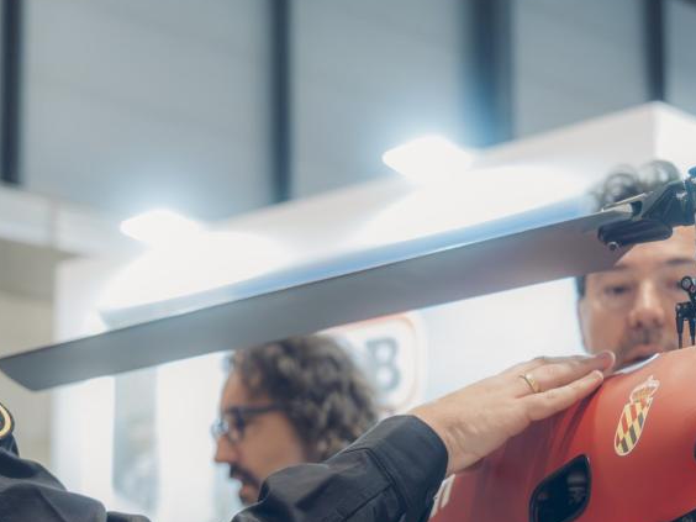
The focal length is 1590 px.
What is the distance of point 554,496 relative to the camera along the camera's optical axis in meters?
2.09

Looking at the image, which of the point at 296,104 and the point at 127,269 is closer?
the point at 127,269

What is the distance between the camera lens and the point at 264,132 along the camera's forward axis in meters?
9.46

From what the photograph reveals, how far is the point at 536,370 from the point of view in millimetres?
2082

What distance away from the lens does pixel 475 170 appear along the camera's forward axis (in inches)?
194

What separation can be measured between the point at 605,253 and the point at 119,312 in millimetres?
3754

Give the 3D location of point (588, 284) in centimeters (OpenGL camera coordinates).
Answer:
(49, -5, -325)

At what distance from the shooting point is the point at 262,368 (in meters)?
3.72

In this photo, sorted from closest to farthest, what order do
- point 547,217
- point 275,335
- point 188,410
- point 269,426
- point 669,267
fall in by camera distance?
point 275,335
point 669,267
point 269,426
point 547,217
point 188,410

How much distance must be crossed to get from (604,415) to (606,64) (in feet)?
31.7

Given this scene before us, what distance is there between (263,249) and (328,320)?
3114 mm

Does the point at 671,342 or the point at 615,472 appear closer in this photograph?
the point at 615,472

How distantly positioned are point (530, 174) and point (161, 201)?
4.45 metres

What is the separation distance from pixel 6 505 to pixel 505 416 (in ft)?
2.16

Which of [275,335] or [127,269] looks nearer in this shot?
[275,335]

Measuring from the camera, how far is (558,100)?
10.8 metres

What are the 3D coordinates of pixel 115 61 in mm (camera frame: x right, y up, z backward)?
(-1255, 1080, -8792)

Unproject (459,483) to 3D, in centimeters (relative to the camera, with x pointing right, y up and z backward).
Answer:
(16, -32, -231)

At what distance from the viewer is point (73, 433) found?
6.07m

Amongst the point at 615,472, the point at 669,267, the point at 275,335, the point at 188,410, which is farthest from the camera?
the point at 188,410

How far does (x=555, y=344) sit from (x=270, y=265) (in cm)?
141

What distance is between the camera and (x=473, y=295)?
2.43 meters

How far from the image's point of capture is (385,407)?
4830 mm
